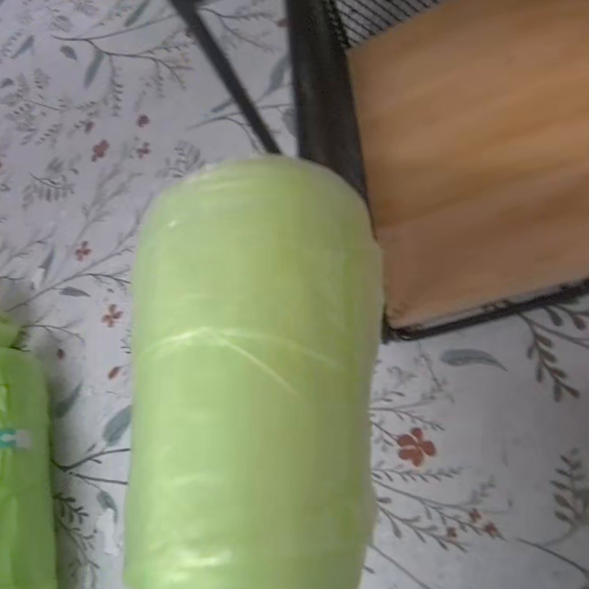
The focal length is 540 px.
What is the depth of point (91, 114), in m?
0.41
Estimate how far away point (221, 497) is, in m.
0.07
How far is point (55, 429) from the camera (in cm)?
31.7
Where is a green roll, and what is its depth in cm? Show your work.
Position in the image: (259, 255)
Opposite edges: (126, 502), (372, 508)
Span in the image = √((372 − 126)² + (508 − 502)²) = 246 px
Physical span ≈ 3.8 cm
Distance from the camera = focal length × physical span ÷ span in the image = 540 × 3.8 ÷ 246 = 8.3 cm
